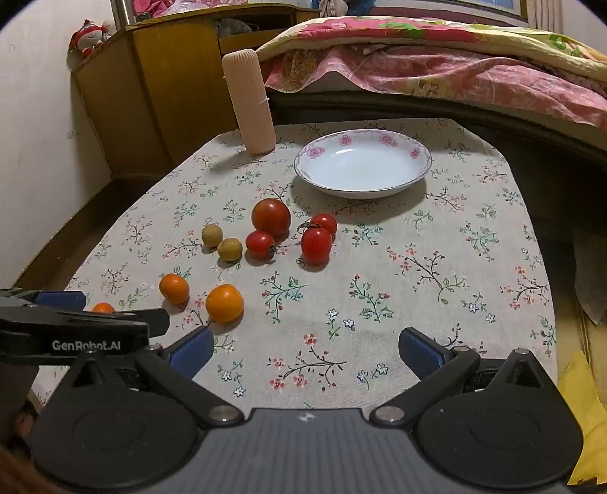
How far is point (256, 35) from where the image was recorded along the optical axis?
0.864 metres

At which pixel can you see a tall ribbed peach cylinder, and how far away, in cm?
[250, 102], 39.3 cm

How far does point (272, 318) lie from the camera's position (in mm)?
243

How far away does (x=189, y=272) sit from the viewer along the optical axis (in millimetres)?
296

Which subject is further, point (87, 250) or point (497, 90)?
point (87, 250)

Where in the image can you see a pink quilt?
[436, 64]

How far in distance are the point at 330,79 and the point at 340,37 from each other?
0.081 m

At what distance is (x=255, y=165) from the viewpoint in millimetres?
441

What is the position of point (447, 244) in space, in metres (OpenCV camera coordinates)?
(0.143, -0.019, 0.263)

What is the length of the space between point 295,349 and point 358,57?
0.448 m

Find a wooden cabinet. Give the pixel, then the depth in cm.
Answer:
(159,87), 62.4 cm

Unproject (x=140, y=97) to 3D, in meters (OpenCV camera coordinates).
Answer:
(-0.481, -0.481, 0.608)

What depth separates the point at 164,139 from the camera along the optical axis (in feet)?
2.352

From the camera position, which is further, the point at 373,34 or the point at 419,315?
the point at 373,34

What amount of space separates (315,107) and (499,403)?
516 mm

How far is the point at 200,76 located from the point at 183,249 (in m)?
0.757

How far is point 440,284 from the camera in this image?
0.234 m

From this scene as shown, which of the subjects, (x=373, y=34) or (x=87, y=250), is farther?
(x=87, y=250)

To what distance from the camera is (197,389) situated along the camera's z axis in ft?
0.208

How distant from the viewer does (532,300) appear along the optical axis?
0.649 feet
